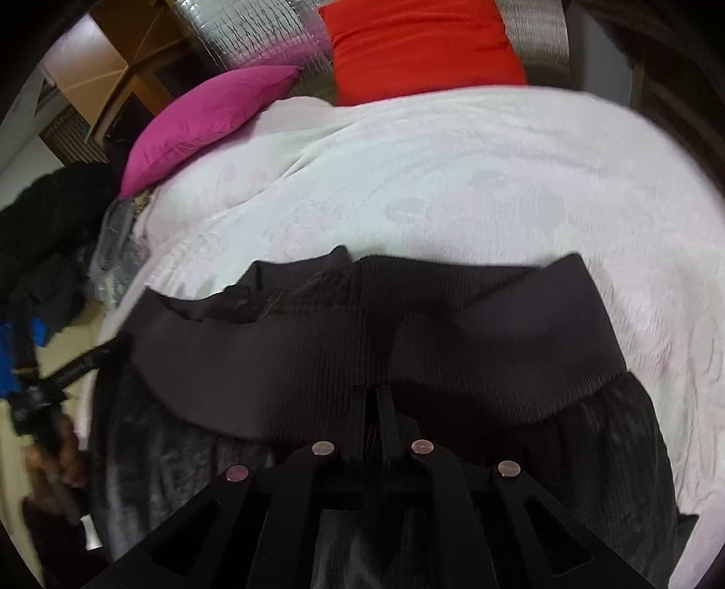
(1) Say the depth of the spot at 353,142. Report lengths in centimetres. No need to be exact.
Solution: ~32 cm.
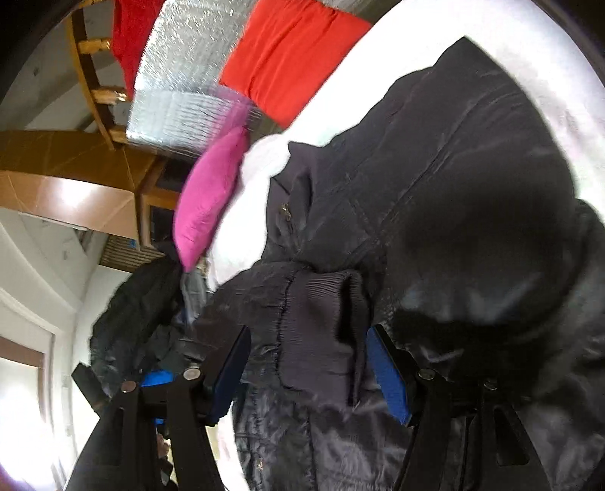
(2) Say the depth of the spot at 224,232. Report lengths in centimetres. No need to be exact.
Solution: ~60 cm.
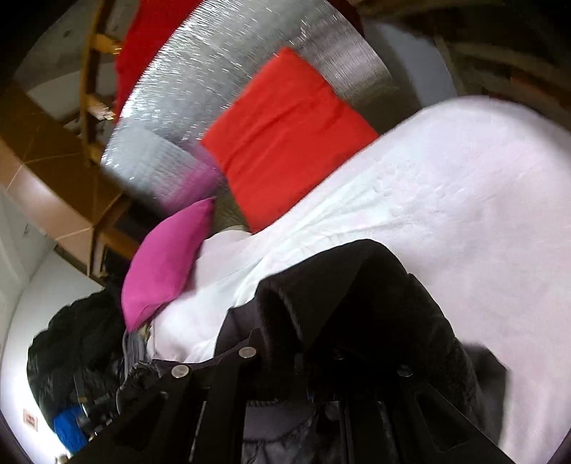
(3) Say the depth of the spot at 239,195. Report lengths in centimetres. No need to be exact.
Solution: ~56 cm.
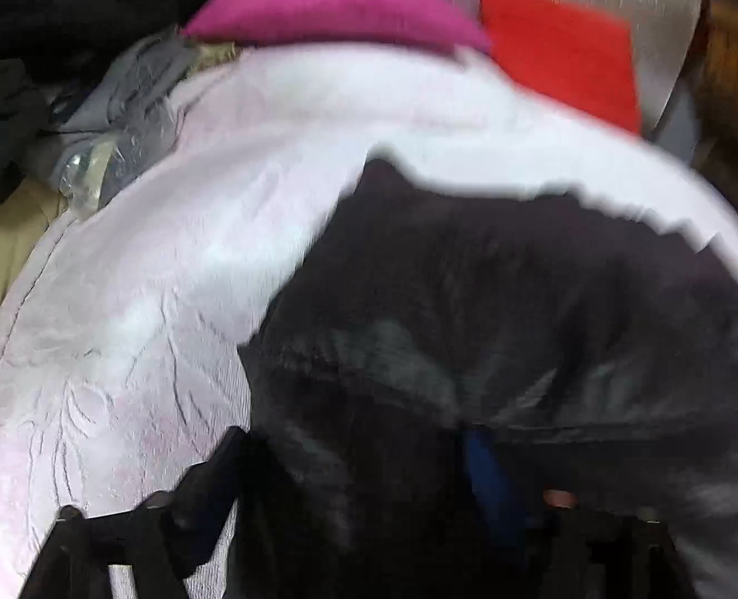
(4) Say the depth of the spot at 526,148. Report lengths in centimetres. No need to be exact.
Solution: ~36 cm.
